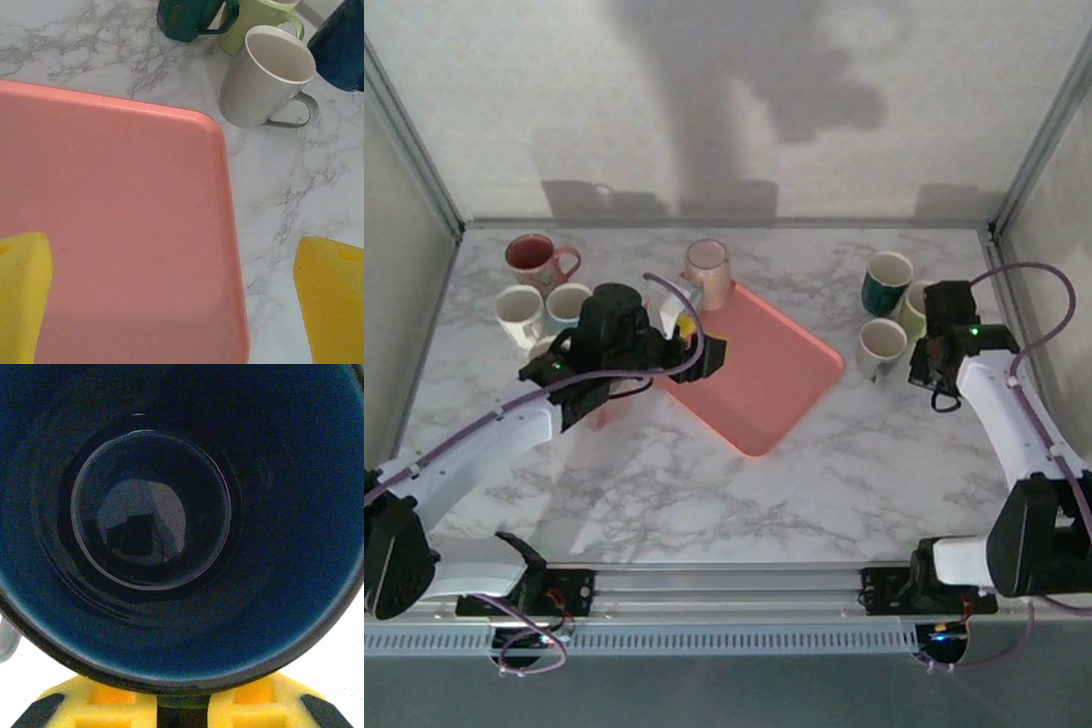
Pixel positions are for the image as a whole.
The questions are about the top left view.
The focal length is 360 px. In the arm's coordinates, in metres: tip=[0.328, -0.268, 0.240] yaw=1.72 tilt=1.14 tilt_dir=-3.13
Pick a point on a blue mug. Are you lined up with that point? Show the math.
Blue mug: at (351, 33)
Where the gripper would land if lowered straight down: (90, 340)
Error right in the image ≈ 0.211 m
Error up in the image ≈ 0.272 m
Image right, in the arm's axes = (cos(yaw), sin(yaw)) = (cos(1.72), sin(1.72)) = (-0.149, 0.989)
Image up, in the arm's axes = (-sin(yaw), cos(yaw)) = (-0.989, -0.149)
Move = error right × image right + error up × image up = 0.211 × (-0.149, 0.989) + 0.272 × (-0.989, -0.149) = (-0.300, 0.168) m
New position = tip + move = (0.328, -0.268) + (-0.300, 0.168) = (0.028, -0.100) m
Length of the move = √((-0.300)² + 0.168²) = 0.344 m
Lined up (within 0.02 m)? 0.344 ≥ 0.02, so no
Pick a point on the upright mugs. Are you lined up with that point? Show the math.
Upright mugs: at (269, 74)
Where the gripper would land if lowered straight down: (90, 340)
Error right in the image ≈ 0.128 m
Error up in the image ≈ 0.222 m
Image right, in the arm's axes = (cos(yaw), sin(yaw)) = (cos(1.72), sin(1.72)) = (-0.149, 0.989)
Image up, in the arm's axes = (-sin(yaw), cos(yaw)) = (-0.989, -0.149)
Move = error right × image right + error up × image up = 0.128 × (-0.149, 0.989) + 0.222 × (-0.989, -0.149) = (-0.239, 0.094) m
New position = tip + move = (0.328, -0.268) + (-0.239, 0.094) = (0.089, -0.174) m
Length of the move = √((-0.239)² + 0.094²) = 0.257 m
Lined up (within 0.02 m)? 0.257 ≥ 0.02, so no
